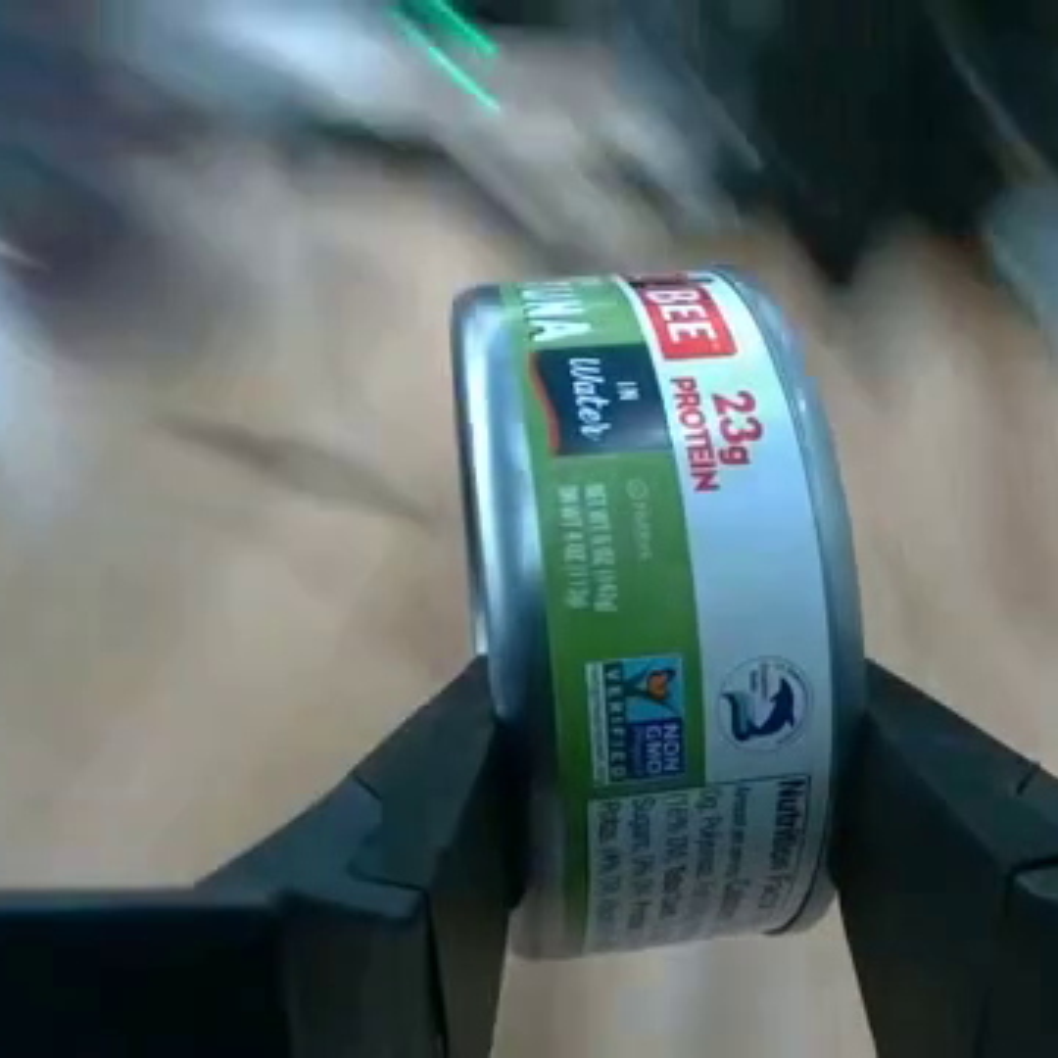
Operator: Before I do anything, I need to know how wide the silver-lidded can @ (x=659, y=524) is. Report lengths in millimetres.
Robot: 35 millimetres
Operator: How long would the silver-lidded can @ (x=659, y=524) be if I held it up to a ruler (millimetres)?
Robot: 69 millimetres
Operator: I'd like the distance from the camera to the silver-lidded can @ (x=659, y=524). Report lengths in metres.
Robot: 0.084 metres
